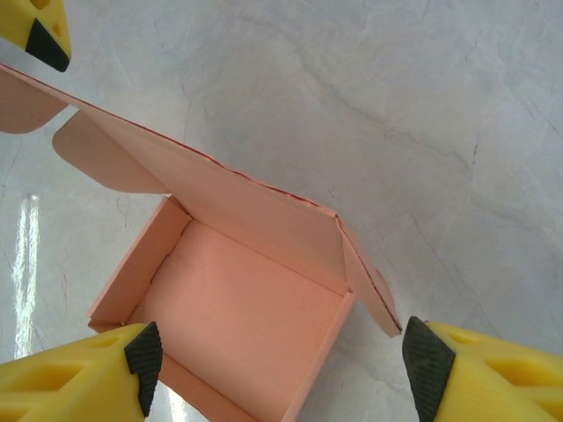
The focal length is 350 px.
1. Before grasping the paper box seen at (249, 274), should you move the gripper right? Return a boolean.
false
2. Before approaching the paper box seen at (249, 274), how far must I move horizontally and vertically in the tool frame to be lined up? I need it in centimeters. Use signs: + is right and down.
-2, 9
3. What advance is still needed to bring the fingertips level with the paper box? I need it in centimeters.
15
